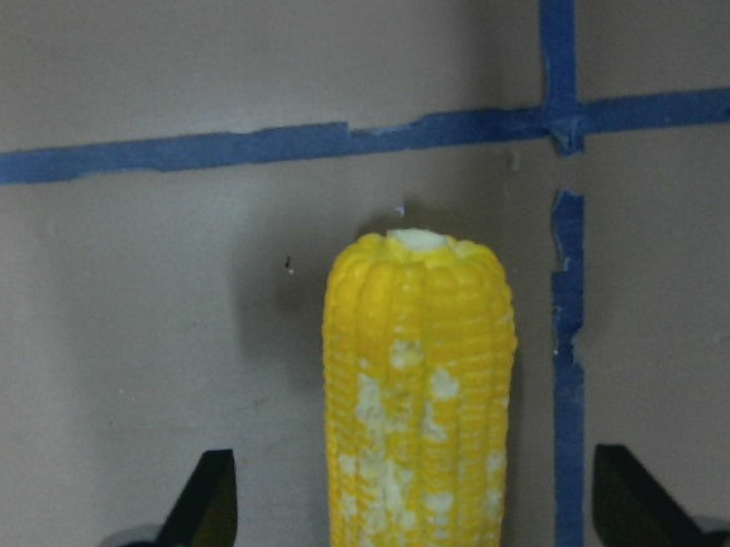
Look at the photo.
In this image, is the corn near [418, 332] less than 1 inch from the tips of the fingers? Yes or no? No
